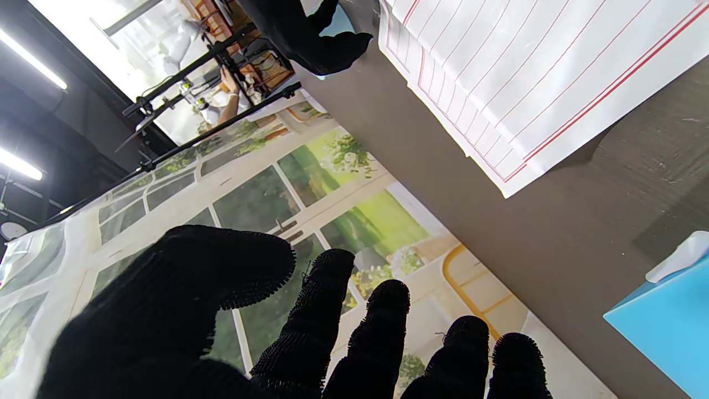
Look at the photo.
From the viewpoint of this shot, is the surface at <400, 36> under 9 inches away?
No
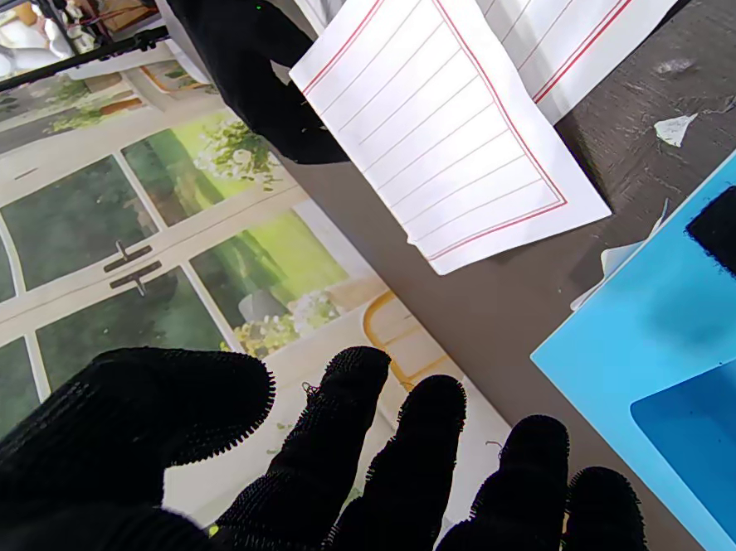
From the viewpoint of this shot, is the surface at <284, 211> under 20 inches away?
No
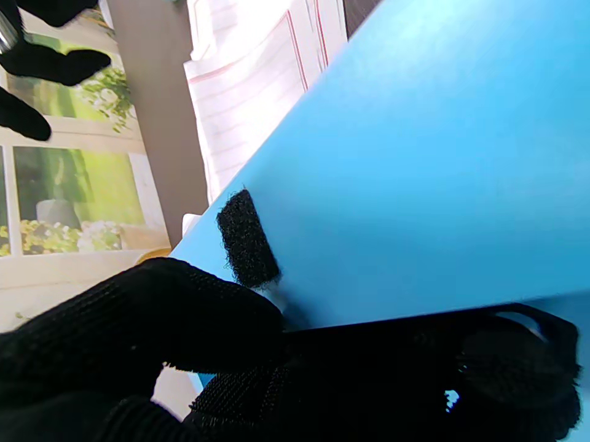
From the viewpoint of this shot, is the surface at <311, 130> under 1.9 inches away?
No
